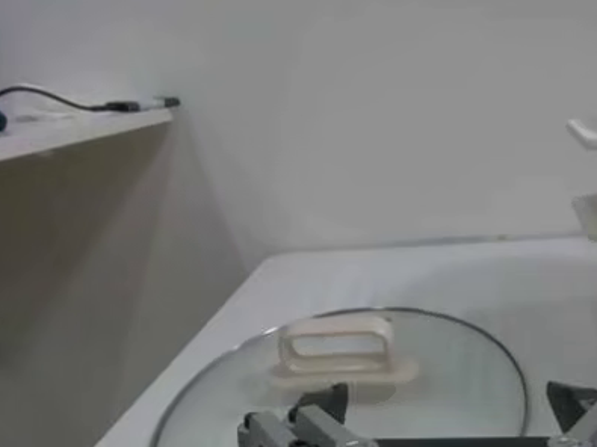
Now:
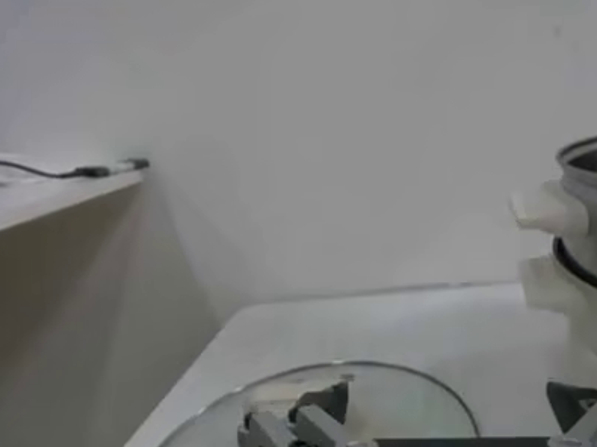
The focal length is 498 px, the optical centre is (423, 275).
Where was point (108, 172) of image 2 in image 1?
[138, 108]
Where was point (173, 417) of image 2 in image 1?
[203, 355]
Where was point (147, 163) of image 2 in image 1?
[177, 102]
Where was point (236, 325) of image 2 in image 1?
[266, 271]
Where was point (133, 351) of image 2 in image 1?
[162, 297]
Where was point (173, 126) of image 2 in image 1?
[203, 61]
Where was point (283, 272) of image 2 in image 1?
[313, 219]
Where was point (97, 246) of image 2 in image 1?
[126, 189]
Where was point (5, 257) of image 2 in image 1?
[36, 198]
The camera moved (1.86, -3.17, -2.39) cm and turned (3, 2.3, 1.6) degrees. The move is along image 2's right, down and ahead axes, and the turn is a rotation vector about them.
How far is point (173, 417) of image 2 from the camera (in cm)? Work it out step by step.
Same point in image 1: (203, 355)
Lens distortion: small
Without the rotation = (203, 355) rotated by (-3, -2.3, -1.6) degrees = (179, 390)
Shift in y = 390 - 417 = -27 px
Pixels from centre = 390 - 275 = 115 px
Depth = (focal length · move down - pixels from centre · move ahead) / shift = (498 · (-3.17) - 115 · (-2.39)) / (-27) = (-1578.66 - (-274.85)) / (-27) = -1303.81 / (-27) = 48.3 cm
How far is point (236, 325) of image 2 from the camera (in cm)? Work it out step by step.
Same point in image 1: (266, 271)
Lens distortion: small
Without the rotation = (266, 271) rotated by (-3, -2.3, -1.6) degrees = (244, 302)
Shift in y = 302 - 325 = -23 px
Pixels from centre = 302 - 275 = 27 px
Depth = (focal length · move down - pixels from centre · move ahead) / shift = (498 · (-3.17) - 27 · (-2.39)) / (-23) = (-1578.66 - (-64.53)) / (-23) = -1514.13 / (-23) = 65.8 cm
